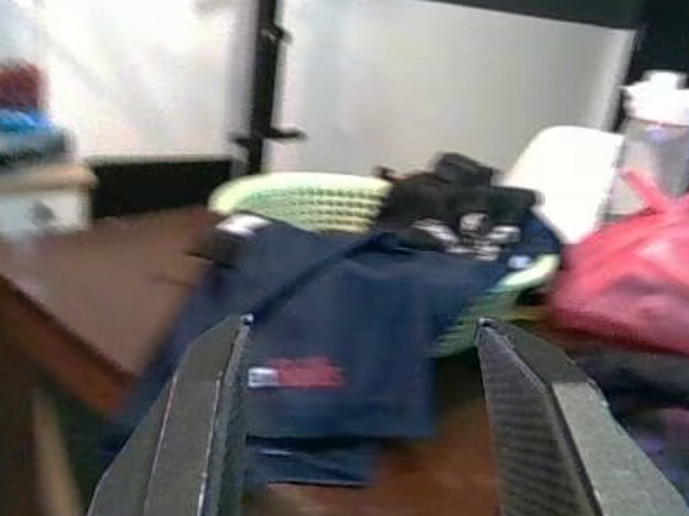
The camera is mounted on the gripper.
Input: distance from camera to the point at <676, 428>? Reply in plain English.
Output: The distance between the lens and the point at <676, 428> is 18.3 inches.
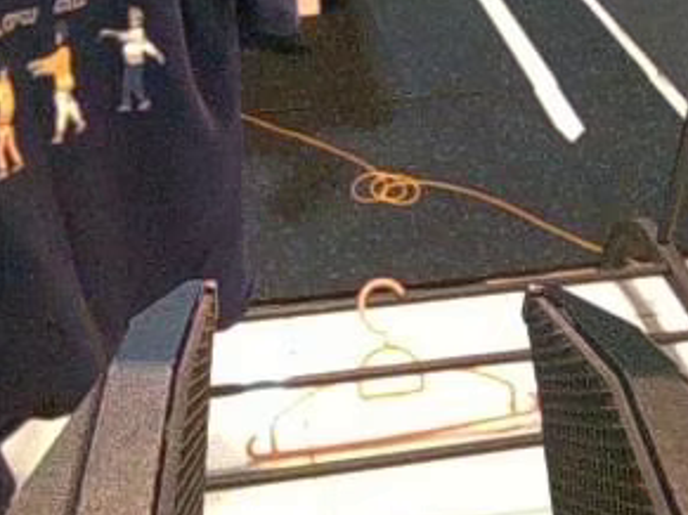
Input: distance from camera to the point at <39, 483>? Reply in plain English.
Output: The distance between the lens and the point at <39, 483> is 3.2 inches.
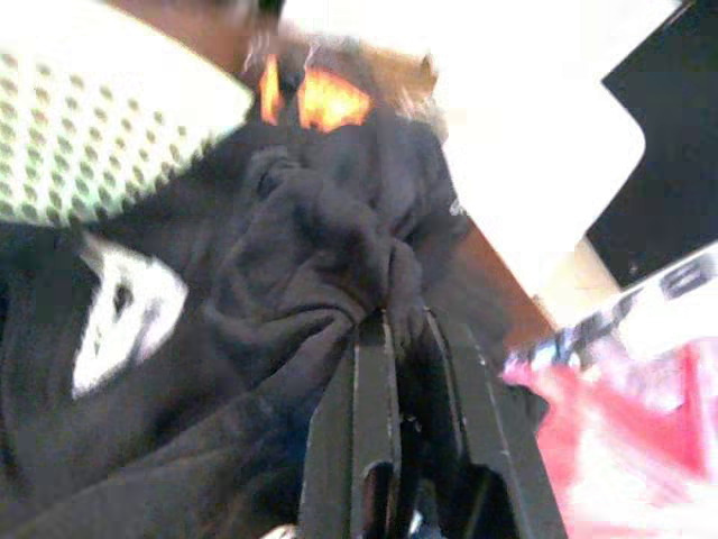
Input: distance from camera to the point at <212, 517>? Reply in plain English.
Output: The distance between the lens and the point at <212, 517> is 3.6 inches.
